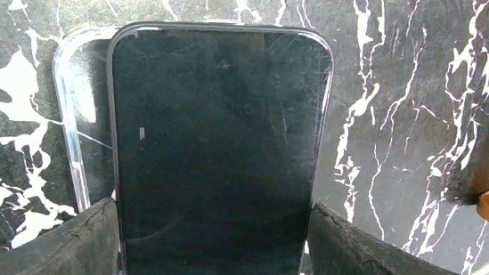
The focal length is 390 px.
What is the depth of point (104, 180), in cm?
14.7
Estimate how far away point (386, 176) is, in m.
0.23
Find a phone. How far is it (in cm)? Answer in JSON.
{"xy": [219, 85], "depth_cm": 12.6}
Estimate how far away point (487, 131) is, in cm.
27.6
